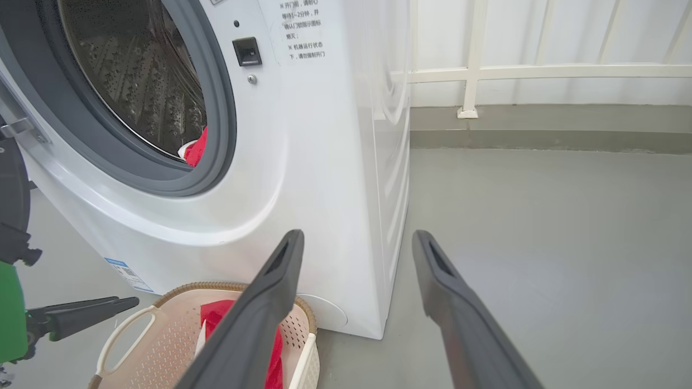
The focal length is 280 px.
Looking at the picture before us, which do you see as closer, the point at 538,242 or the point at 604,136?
the point at 538,242

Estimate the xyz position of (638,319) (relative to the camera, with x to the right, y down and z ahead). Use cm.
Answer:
(52.9, 22.3, 44.7)

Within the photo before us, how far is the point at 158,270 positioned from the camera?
0.53 m

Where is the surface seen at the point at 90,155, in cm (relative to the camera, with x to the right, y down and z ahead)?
(-38.1, -5.8, 40.5)

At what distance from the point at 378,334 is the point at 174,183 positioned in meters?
0.40

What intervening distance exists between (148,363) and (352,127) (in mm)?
494

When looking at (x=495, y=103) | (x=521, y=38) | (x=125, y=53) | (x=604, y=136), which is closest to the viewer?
(x=125, y=53)

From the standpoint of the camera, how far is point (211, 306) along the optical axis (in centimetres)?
40.8

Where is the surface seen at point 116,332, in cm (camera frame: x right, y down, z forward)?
(-34.7, 20.8, 38.8)

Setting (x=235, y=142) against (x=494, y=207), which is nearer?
(x=235, y=142)

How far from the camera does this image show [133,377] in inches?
15.34

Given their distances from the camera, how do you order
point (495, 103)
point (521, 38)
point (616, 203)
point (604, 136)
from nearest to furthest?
point (616, 203), point (604, 136), point (521, 38), point (495, 103)

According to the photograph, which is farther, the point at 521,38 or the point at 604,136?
the point at 521,38

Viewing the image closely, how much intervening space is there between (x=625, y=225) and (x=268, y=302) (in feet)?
2.95

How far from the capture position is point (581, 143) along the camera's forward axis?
918 mm

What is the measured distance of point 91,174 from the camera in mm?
432

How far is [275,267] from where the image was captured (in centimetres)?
8.6

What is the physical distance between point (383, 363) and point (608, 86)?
1321mm

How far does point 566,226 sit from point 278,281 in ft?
2.66

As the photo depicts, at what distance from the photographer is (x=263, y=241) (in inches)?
14.74

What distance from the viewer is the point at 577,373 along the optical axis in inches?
15.59

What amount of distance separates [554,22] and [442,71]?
39.4cm

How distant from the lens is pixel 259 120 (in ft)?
0.95
